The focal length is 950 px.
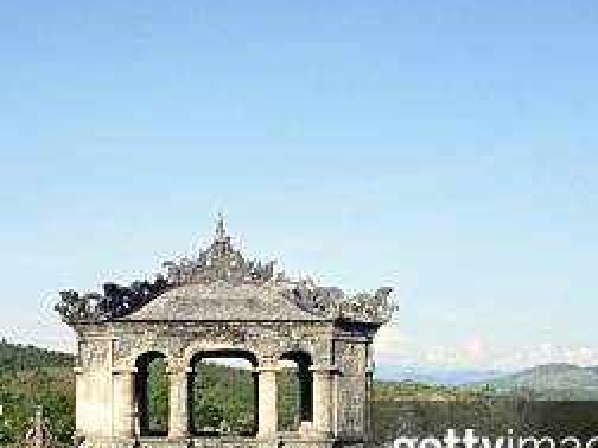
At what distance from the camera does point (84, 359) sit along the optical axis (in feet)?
81.2

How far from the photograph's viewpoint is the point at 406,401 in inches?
1511

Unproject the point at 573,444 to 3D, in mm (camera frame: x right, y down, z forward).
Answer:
(10796, 8773, 37571)

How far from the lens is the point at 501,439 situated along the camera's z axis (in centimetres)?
3683

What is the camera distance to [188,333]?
82.1 feet

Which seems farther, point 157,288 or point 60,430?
point 60,430

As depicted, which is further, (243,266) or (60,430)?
(60,430)

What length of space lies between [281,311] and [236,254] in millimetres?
2051

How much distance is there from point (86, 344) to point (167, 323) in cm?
224

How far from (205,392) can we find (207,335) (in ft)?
155

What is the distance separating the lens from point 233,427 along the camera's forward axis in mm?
34261

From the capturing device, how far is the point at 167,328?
24972 mm

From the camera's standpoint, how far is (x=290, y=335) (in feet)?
83.1

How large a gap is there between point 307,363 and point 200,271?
3937 millimetres

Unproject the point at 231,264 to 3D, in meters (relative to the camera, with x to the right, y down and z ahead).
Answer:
(-1.89, 1.14, 26.08)

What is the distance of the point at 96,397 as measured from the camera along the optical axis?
24.5m

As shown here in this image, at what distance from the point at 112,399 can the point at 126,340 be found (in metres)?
1.62

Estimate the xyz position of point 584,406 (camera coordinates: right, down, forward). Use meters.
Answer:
(11.58, 7.49, 38.82)

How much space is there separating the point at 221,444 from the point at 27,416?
27.3 meters

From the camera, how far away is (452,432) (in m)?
36.2
